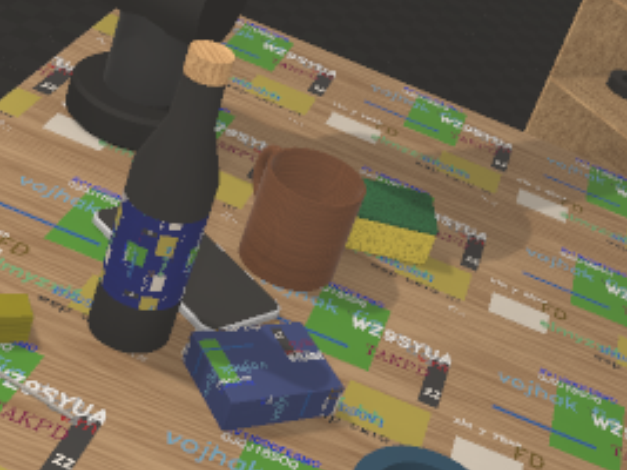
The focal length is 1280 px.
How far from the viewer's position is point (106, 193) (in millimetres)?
1083

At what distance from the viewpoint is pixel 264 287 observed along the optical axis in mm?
1040

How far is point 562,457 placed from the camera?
97.5 cm

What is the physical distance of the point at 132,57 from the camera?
1126 mm

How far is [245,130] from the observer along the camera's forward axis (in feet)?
4.065

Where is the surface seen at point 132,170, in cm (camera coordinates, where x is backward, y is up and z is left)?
(-86.8, 4.3, 12.0)

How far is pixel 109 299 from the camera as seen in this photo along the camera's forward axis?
912 mm

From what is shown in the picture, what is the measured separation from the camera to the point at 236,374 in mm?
900

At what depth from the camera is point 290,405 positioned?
907mm

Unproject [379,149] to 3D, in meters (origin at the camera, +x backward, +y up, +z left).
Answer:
(-1.290, 0.086, -0.066)

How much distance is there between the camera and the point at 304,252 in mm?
1027

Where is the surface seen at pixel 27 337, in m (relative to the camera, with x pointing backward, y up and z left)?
(-0.905, -0.069, 0.194)

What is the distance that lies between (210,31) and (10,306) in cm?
32.8
